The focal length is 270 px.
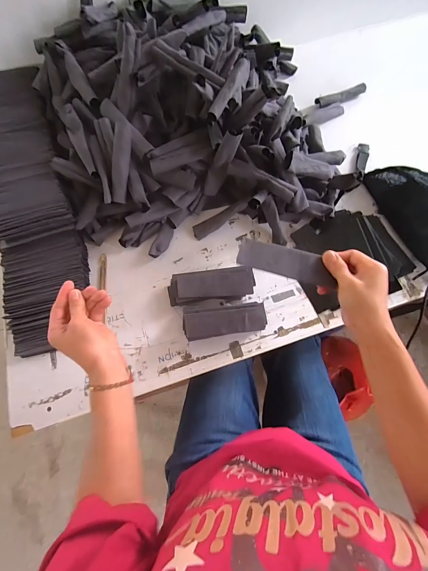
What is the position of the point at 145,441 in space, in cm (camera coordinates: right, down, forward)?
(-29.6, 67.7, 117.1)

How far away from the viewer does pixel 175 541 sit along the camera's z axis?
0.799ft

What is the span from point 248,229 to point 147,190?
0.243m

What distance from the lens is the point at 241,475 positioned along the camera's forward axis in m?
0.338

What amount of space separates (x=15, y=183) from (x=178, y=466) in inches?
25.99

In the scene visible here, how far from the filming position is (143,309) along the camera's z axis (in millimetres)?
569

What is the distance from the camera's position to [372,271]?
35.7 cm

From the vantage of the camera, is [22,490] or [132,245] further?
[22,490]

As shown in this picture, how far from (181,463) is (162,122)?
696 millimetres

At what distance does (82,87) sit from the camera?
58.1 centimetres

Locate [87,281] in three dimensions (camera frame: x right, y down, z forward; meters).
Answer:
(-0.266, -0.009, 0.567)

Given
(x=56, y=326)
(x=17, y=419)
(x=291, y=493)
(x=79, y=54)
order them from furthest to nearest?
1. (x=79, y=54)
2. (x=17, y=419)
3. (x=56, y=326)
4. (x=291, y=493)

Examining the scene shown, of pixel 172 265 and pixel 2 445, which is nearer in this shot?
pixel 172 265

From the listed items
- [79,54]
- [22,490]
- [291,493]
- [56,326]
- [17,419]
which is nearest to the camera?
[291,493]

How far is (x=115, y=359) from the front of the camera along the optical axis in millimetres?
385

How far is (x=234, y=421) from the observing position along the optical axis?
21.31 inches

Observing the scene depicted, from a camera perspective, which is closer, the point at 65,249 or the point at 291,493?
the point at 291,493

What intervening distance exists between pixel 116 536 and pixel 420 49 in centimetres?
155.2

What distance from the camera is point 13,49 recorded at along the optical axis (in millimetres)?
678

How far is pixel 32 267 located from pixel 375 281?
60.9 cm

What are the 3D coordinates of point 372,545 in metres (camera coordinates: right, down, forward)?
(0.131, 0.215, 0.223)

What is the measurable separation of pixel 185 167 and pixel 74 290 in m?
0.355

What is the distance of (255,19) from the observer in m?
1.239
